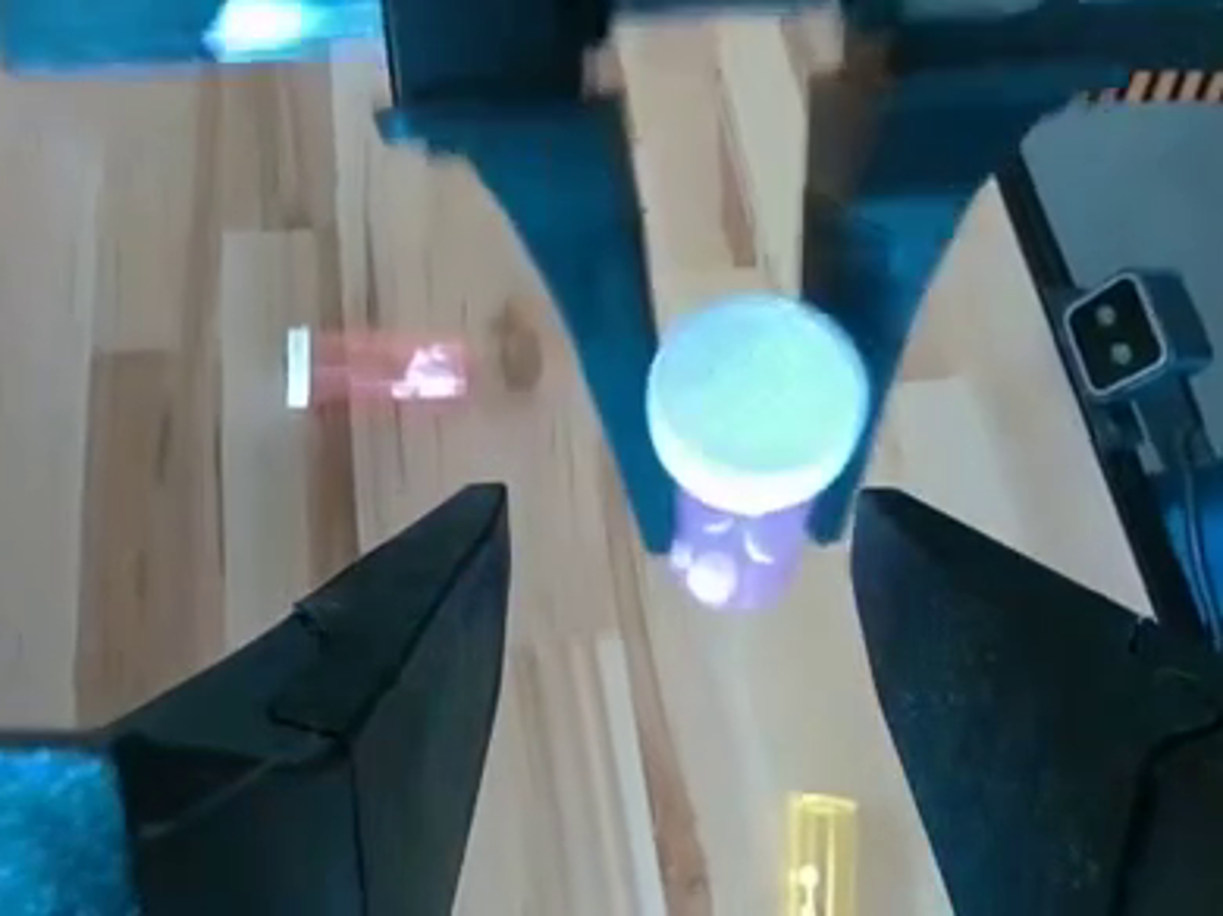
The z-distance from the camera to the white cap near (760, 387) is 12.1 centimeters.
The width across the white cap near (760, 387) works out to 2.6 centimeters.
